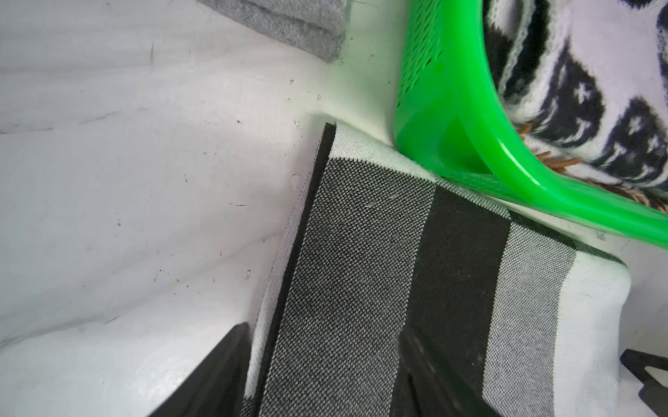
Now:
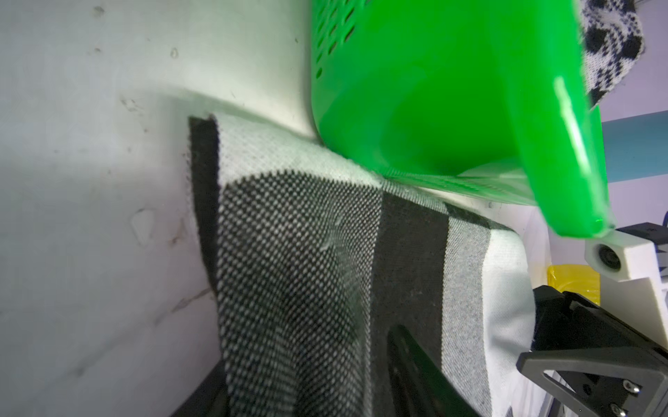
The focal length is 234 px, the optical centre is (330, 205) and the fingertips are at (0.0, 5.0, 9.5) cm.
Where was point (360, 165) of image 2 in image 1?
[421, 165]
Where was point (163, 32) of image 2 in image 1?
[315, 86]
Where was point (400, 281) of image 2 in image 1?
[448, 259]
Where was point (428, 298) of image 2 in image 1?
[477, 284]
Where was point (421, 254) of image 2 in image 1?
[473, 245]
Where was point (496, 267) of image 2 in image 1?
[584, 294]
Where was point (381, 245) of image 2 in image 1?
[430, 223]
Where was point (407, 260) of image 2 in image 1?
[457, 244]
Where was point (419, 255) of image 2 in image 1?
[470, 245]
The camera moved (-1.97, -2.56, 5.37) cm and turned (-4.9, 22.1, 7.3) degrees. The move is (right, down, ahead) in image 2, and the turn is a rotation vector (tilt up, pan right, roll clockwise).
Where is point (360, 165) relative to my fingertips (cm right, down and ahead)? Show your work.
Match in image 1: (421, 165)
Lens distortion: small
Corrected for the turn = (421, 165) rotated by (4.9, -22.1, -7.3) degrees = (321, 142)
Shift in x = 321 - 360 = -39 px
Pixels from centre = 321 - 330 = -9 px
Depth = (focal length × move right - pixels from centre × move ahead) / shift = (234 × (-1.97) - (-9) × 5.37) / (-39) = (-460.98 - (-48.33)) / (-39) = -412.65 / (-39) = 10.6 cm
Right of the camera = (x - centre x) × depth / focal length = (360 - 330) × 10.6 / 234 = 1.4 cm
Down from the camera = (y - centre y) × depth / focal length = (165 - 205) × 10.6 / 234 = -1.8 cm
Offset = (right, down, depth) - fingertips = (1.4, -1.8, 10.6) - (0.0, 5.0, 9.5) = (1.4, -6.8, 1.1) cm
Would the fingertips close on that exact spot? no
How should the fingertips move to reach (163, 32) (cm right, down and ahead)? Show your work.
Match in image 1: (315, 86)
Lens distortion: small, but non-square pixels can throw off triangulation
Estimated depth ≈ 8.3 cm
Right of the camera ≈ -6.0 cm
Down from the camera ≈ -5.8 cm
Offset = (right, down, depth) - fingertips = (-6.0, -5.8, 8.3) - (0.0, 5.0, 9.5) = (-6.0, -10.8, -1.2) cm
Would the fingertips close on that exact spot? no
